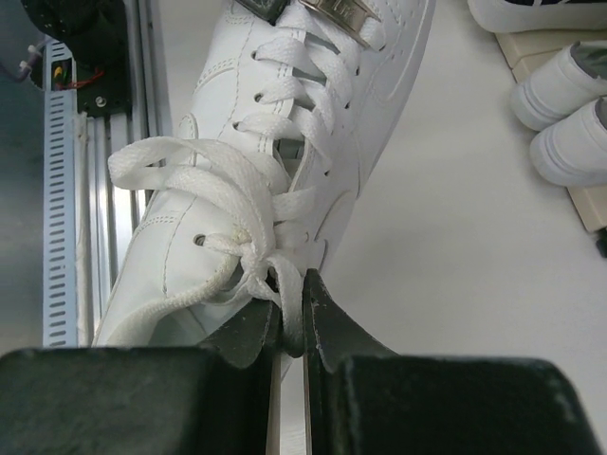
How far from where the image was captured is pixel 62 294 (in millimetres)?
423

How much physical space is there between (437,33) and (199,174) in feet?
1.691

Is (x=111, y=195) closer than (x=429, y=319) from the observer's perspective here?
No

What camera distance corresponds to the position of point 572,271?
0.406 meters

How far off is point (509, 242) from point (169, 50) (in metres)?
0.510

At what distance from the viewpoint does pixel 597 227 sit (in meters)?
0.400

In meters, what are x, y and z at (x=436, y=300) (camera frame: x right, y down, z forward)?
(0.145, 0.077, 0.404)

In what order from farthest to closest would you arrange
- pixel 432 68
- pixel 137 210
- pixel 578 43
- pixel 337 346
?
pixel 432 68 > pixel 137 210 > pixel 578 43 > pixel 337 346

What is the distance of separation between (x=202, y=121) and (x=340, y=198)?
6.6cm

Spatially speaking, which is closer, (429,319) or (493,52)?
(429,319)

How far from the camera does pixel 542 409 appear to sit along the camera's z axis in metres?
0.031

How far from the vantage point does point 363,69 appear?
0.161m

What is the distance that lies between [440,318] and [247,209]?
34.7cm

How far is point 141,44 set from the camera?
1.727 ft

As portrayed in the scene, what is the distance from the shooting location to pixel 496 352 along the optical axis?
38.6 cm

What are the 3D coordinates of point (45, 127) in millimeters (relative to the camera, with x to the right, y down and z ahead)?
(-343, -137, 489)

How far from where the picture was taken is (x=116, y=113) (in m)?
0.491

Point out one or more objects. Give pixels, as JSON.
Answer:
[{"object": "lace bow", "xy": [227, 189]}]
